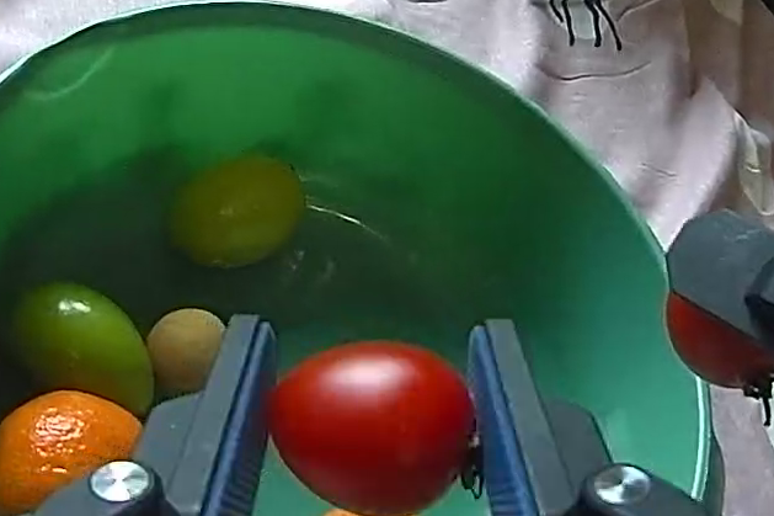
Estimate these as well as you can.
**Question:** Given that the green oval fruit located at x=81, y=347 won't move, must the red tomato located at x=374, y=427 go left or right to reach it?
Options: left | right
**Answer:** left

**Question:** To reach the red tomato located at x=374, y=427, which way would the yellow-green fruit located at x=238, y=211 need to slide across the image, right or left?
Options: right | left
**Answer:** right

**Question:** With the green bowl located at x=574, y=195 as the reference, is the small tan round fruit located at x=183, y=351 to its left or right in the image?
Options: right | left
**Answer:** left

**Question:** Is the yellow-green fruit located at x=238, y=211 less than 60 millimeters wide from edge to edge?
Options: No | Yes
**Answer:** Yes

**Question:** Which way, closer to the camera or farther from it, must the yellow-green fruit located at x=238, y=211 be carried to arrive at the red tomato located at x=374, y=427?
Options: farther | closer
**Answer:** closer

